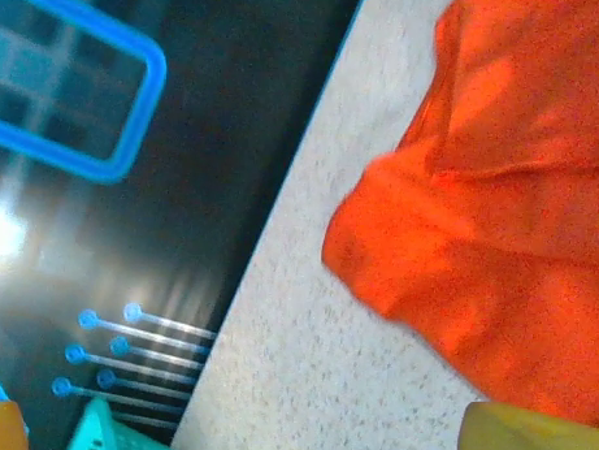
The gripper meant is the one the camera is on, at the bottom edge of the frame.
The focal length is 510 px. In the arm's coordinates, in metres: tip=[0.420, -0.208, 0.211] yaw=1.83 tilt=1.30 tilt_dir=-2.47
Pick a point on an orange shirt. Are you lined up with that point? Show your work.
Orange shirt: pixel (517, 194)
Spot straight below the gripper: right of the image
Error right in the image ~ -0.007 m
Error up in the image ~ 0.156 m
Image right, in the arm's axes = (cos(yaw), sin(yaw)) = (cos(1.83), sin(1.83)) = (-0.256, 0.967)
Image up, in the arm's axes = (-sin(yaw), cos(yaw)) = (-0.967, -0.256)
Move = error right * image right + error up * image up = -0.007 * (-0.256, 0.967) + 0.156 * (-0.967, -0.256) = (-0.149, -0.047) m
Target = tip + move = (0.420, -0.208) + (-0.149, -0.047) = (0.271, -0.255) m
Length of the move = sqrt((-0.149)**2 + (-0.047)**2) = 0.156 m
Lined up (within 0.02 m)? 0.156 >= 0.02, so no
